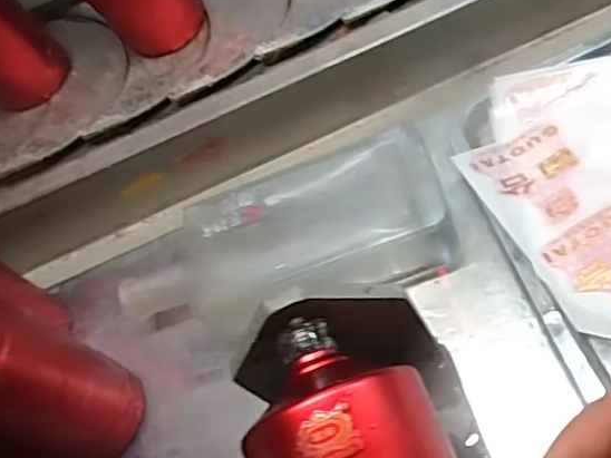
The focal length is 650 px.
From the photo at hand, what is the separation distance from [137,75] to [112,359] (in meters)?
0.267

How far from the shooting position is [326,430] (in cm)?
24.9

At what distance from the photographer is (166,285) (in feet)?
1.522

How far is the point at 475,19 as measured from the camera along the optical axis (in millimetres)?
513

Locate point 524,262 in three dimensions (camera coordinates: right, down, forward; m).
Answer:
(0.137, 0.021, 0.382)

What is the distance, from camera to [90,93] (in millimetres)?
636

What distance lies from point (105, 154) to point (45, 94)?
0.124 m

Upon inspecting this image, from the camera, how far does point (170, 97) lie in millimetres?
585

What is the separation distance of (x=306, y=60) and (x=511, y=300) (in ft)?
0.864

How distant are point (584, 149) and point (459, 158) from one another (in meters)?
0.087

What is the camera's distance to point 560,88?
17.73 inches

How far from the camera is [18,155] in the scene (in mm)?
615

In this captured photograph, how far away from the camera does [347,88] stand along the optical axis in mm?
558

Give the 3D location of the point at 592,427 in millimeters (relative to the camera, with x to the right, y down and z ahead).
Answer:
(94, 65, 194)

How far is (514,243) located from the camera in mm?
389

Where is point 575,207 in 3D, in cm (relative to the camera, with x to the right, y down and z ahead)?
(17.9, -1.4, 40.2)

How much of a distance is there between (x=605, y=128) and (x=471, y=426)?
0.744ft
